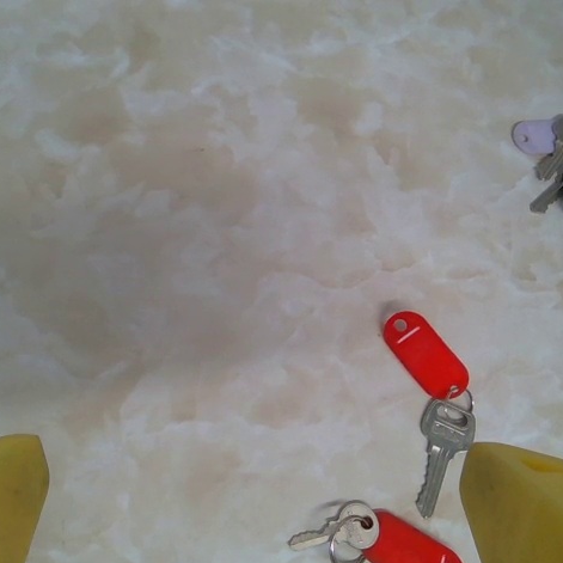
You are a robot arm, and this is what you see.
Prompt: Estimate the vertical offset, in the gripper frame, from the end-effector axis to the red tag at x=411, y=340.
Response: Down by 0.048 m.

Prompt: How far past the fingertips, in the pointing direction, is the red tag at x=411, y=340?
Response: About 0.124 m.

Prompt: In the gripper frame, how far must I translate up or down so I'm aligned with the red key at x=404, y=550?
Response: Down by 0.117 m.

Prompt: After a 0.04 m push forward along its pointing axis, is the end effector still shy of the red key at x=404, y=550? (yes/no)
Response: Yes.

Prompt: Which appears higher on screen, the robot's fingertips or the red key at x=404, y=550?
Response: The robot's fingertips.

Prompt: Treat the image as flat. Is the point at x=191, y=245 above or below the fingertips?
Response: Above.

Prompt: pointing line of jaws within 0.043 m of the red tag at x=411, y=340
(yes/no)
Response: No.

